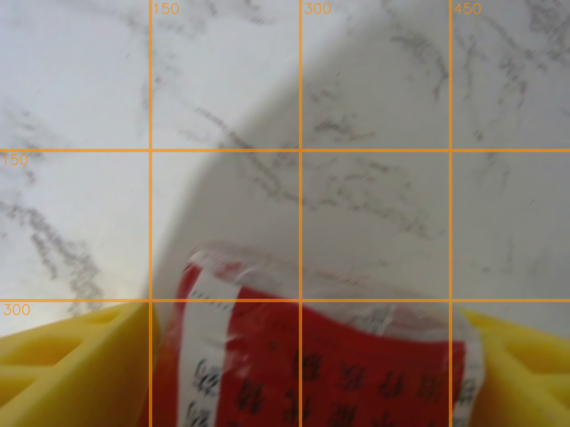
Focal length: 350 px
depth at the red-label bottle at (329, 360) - 2.3 inches
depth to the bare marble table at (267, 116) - 4.2 inches
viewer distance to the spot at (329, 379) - 2.3 inches
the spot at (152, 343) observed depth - 3.6 inches
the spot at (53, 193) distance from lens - 3.6 inches
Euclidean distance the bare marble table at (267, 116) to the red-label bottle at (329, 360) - 2.9 inches
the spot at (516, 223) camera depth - 4.9 inches
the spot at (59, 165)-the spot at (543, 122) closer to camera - The spot at (59, 165)
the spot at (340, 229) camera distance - 4.3 inches
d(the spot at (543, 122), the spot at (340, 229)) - 3.5 inches
